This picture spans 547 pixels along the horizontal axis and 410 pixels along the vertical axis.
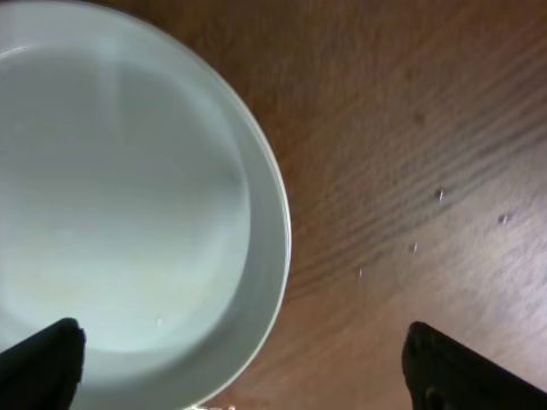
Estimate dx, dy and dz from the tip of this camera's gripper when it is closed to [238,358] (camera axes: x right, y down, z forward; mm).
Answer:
(-8, 37, 78)

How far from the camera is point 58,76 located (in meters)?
0.152

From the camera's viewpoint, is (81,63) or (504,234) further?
(504,234)

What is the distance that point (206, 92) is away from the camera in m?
0.150

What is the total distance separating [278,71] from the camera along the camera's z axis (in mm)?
160

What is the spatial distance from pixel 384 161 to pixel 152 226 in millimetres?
111

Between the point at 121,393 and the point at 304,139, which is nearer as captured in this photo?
the point at 304,139

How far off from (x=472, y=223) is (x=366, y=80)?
80 millimetres

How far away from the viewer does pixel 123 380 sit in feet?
0.632

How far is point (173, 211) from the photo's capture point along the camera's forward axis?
17.1 centimetres

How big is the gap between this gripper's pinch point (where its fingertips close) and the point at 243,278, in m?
0.081

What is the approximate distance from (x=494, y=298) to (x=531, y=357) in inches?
1.44

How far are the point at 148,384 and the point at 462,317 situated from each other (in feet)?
0.530

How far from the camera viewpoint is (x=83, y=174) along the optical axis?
167mm

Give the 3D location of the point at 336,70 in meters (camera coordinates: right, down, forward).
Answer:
(0.026, -0.057, 0.159)

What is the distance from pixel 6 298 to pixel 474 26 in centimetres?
25.3

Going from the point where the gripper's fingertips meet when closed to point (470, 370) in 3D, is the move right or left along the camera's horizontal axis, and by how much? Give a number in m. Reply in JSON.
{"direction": "right", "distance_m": 0.045}

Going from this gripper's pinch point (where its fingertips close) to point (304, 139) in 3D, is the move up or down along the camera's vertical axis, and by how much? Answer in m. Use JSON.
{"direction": "up", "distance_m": 0.064}

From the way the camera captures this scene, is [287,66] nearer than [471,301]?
Yes

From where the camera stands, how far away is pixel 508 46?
155 mm

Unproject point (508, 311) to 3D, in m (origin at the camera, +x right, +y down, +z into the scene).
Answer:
(0.110, 0.050, 0.182)

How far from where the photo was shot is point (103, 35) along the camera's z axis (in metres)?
0.139

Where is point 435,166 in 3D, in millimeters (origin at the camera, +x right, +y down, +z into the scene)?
(71, -17, 168)

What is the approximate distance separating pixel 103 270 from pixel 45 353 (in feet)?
0.370

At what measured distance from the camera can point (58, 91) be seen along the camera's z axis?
15.4cm
